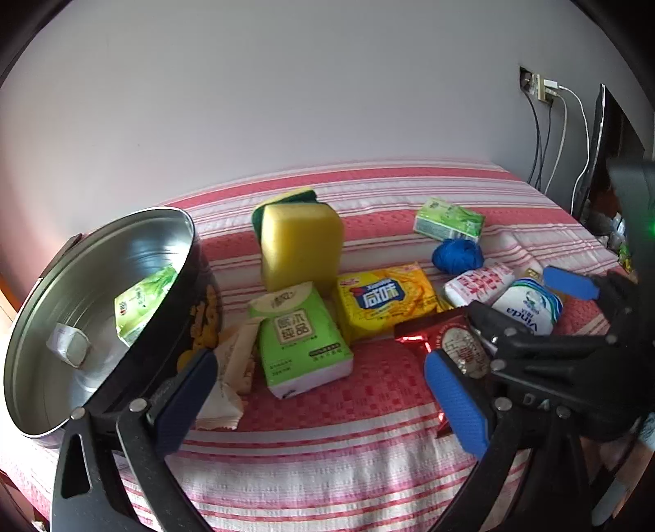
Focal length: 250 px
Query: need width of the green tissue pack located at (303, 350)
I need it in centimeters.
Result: 4.2cm.
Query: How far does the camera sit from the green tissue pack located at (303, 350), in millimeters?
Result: 122mm.
